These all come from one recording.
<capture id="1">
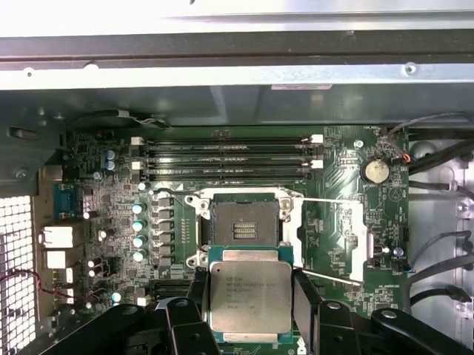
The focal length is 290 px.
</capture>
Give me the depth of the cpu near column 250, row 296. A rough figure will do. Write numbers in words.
fifteen centimetres

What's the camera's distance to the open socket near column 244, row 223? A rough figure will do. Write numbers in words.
twenty-six centimetres

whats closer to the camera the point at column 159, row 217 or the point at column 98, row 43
the point at column 98, row 43

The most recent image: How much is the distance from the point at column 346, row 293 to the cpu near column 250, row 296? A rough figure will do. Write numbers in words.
fourteen centimetres

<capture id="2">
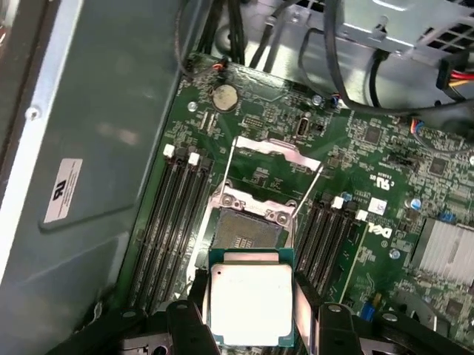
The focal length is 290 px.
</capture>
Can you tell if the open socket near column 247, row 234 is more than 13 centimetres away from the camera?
yes

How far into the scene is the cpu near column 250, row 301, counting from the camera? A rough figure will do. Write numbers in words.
fifteen centimetres

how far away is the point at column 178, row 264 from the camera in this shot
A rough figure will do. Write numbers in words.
twenty-five centimetres

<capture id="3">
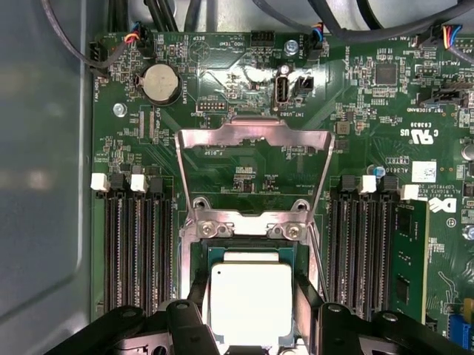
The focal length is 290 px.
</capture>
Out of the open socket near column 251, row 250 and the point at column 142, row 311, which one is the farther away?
the open socket near column 251, row 250

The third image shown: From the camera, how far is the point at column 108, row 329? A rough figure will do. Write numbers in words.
nine centimetres

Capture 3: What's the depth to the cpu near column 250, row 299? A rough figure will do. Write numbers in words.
fifteen centimetres

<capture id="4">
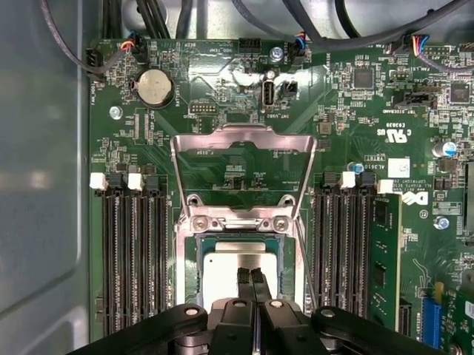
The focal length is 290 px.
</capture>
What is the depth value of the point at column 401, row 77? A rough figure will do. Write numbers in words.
eighteen centimetres

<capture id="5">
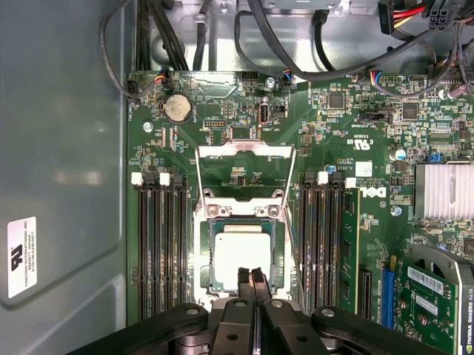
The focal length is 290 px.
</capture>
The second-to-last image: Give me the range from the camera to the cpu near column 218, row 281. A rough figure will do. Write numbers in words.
seventeen centimetres

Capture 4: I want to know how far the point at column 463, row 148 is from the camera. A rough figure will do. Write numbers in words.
eighteen centimetres

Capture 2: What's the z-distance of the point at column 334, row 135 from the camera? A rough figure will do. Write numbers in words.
twenty-four centimetres

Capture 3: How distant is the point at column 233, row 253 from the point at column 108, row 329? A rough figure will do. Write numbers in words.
eight centimetres

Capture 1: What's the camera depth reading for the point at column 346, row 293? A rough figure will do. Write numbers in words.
twenty-six centimetres

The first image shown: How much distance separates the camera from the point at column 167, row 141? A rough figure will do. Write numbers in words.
twenty-six centimetres

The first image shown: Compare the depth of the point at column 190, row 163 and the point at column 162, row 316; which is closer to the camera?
the point at column 162, row 316

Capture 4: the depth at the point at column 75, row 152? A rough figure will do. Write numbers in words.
seventeen centimetres

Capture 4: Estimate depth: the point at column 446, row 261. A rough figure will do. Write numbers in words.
eighteen centimetres

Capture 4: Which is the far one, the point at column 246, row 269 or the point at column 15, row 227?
the point at column 246, row 269

